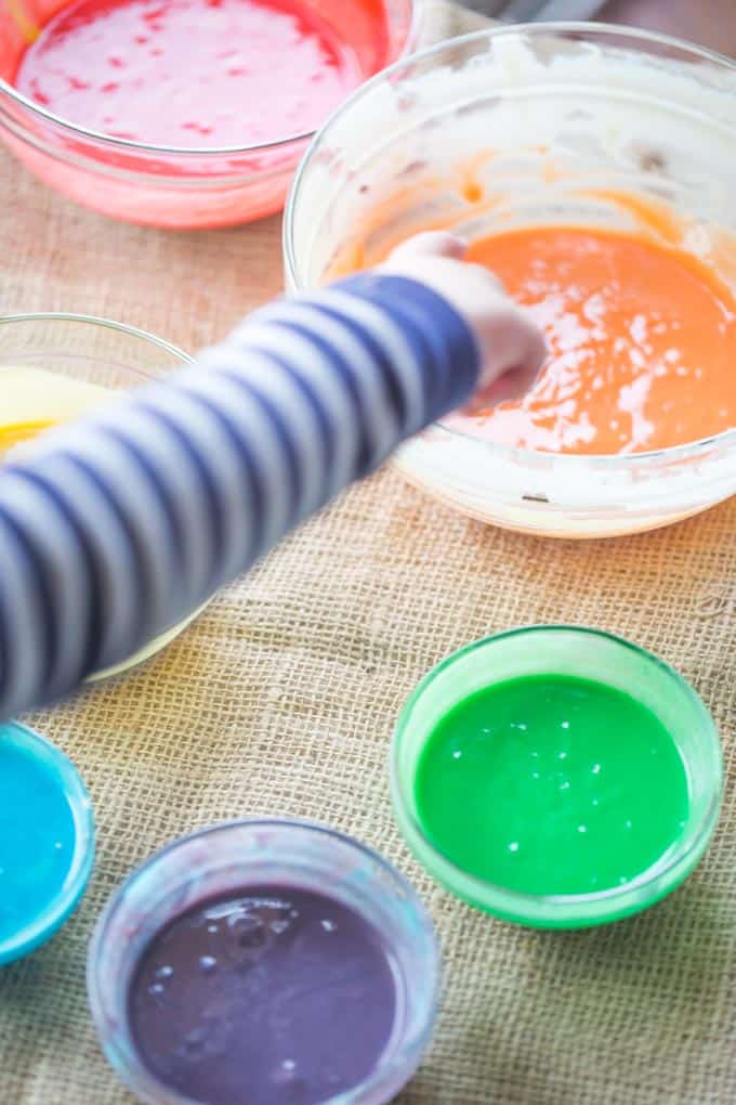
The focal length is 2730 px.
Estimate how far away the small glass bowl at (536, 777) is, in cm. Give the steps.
Opposite edges: (388, 777), (724, 777)
Physical size ≈ 12.1 cm
Size in pixels = 724 - 388 = 336 px
Distance = focal length · physical size / size in pixels = 2730 · 12.1 / 336 = 98.3 cm
